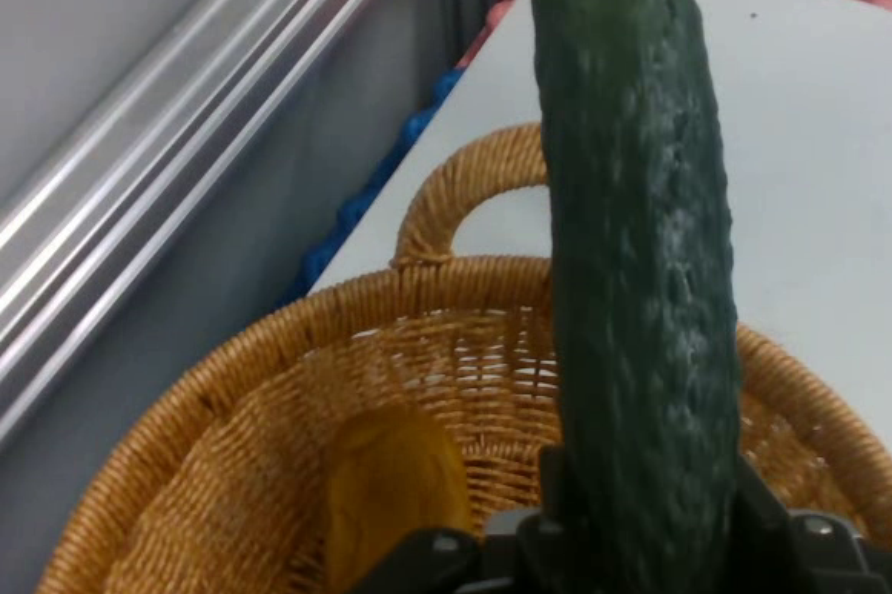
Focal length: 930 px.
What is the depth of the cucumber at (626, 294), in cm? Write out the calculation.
Actual span ≈ 2.7 cm
Edges: (555, 300), (731, 287)
Span in the image = √((731 - 555)² + (300 - 287)²) = 176 px
Distance = focal length · actual span / span in the image = 930 · 2.7 / 176 = 14.3 cm
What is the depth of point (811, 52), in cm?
48.8
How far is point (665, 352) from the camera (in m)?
0.135
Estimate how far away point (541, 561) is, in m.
0.122
